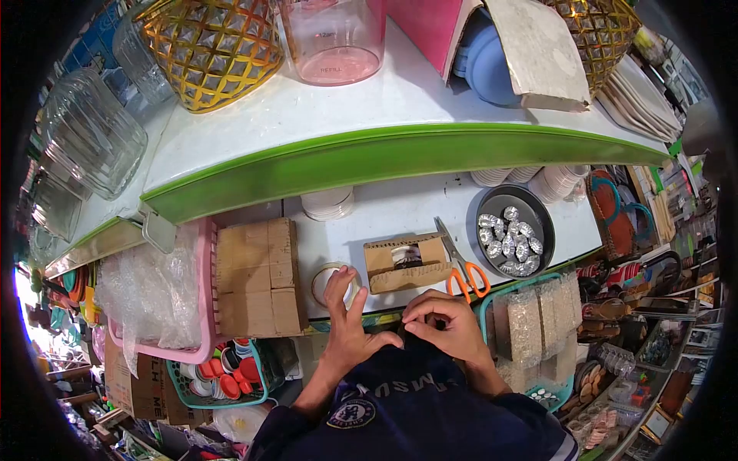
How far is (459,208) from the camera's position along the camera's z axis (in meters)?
0.492

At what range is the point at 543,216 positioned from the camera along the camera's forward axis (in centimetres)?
48.0

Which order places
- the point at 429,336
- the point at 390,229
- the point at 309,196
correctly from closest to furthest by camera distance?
the point at 429,336
the point at 309,196
the point at 390,229

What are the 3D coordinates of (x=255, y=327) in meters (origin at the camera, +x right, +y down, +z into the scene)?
(-0.200, 0.167, 0.336)

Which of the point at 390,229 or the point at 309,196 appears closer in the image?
the point at 309,196

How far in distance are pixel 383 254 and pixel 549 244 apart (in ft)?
1.388

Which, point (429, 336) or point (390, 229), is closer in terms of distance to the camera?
point (429, 336)

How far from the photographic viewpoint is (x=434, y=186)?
50.9 cm

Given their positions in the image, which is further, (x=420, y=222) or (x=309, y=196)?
(x=420, y=222)

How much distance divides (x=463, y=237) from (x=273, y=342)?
84.0 centimetres

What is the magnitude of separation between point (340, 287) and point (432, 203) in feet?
0.990

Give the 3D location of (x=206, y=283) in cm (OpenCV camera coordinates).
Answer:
(-27.2, 8.9, 30.3)

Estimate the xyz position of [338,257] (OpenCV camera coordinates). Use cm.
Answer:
(-7.1, 5.7, 45.7)

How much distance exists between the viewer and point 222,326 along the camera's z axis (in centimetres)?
33.1

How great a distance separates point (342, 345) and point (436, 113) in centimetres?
29.0

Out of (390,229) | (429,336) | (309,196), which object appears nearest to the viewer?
(429,336)

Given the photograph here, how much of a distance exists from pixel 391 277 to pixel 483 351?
0.173 meters

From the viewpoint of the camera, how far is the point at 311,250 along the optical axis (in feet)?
1.518

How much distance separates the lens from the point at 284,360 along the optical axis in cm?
81.6

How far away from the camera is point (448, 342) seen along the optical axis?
259 mm

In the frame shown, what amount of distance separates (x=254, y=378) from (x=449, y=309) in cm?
68.4

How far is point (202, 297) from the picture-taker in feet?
0.942

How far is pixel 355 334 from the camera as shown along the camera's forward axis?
0.267 m
